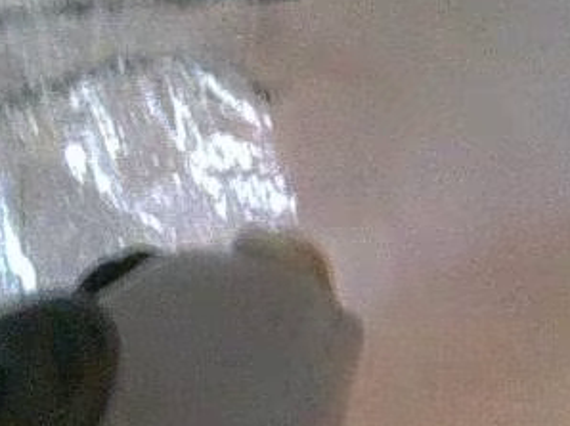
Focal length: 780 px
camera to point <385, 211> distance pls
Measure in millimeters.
around 518 millimetres
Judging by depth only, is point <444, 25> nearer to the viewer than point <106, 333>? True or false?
false
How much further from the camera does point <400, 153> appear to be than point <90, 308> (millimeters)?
around 423 millimetres
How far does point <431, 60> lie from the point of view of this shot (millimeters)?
around 529 millimetres
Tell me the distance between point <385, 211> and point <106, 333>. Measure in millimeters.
around 429 millimetres
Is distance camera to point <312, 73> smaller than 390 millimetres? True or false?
false
